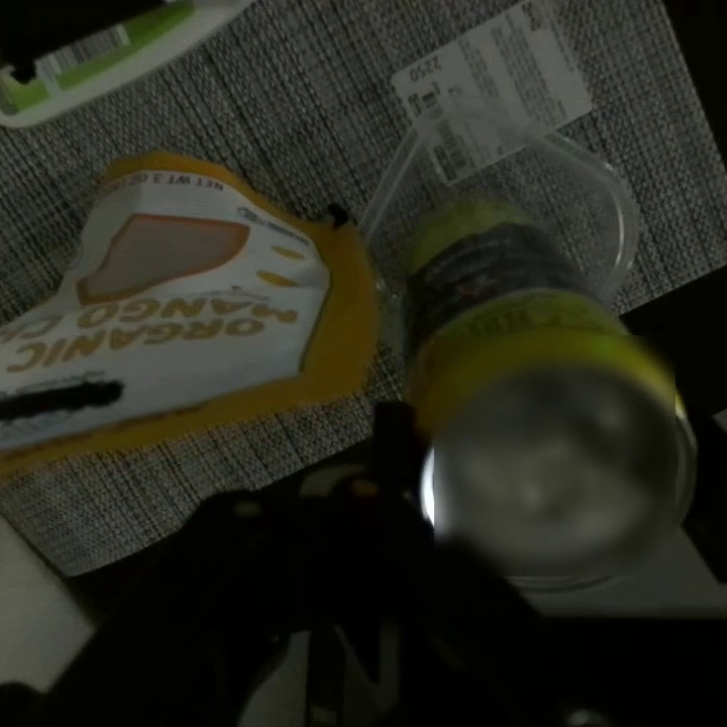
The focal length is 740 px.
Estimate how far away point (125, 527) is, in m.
0.325
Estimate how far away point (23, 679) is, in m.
0.298
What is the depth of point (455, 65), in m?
0.264
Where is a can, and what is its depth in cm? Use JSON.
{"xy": [557, 478], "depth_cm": 14.2}
